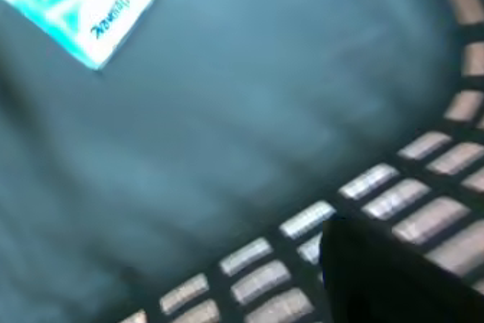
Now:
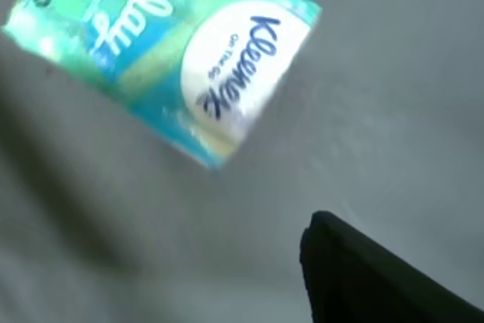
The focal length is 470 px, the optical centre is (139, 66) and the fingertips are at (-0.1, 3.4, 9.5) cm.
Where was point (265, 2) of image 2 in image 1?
out of view
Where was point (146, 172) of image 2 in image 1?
[57, 72]
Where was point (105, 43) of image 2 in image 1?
out of view
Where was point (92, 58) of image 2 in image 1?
[32, 2]
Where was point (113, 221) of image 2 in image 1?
[34, 102]
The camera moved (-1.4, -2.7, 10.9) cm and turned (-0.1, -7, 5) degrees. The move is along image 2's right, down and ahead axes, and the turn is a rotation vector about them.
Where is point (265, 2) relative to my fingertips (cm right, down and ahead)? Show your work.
In image 1: out of view, so can't triangulate
Estimated depth ~ 11.3 cm
Right of the camera = (x - centre x) * depth / focal length = (265 - 139) * 11.3 / 470 = 3.0 cm
Down from the camera = (y - centre y) * depth / focal length = (2 - 66) * 11.3 / 470 = -1.5 cm
Offset = (right, down, depth) - fingertips = (3.0, -1.5, 11.3) - (-0.1, 3.4, 9.5) = (3.1, -4.9, 1.8) cm
Between the fingers? no
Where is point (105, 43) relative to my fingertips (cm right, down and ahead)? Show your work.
In image 1: out of view, so can't triangulate
Estimated depth ~ 11.9 cm
Right of the camera = (x - centre x) * depth / focal length = (105 - 139) * 11.9 / 470 = -0.9 cm
Down from the camera = (y - centre y) * depth / focal length = (43 - 66) * 11.9 / 470 = -0.6 cm
Offset = (right, down, depth) - fingertips = (-0.9, -0.6, 11.9) - (-0.1, 3.4, 9.5) = (-0.8, -4.0, 2.4) cm
Between the fingers? no
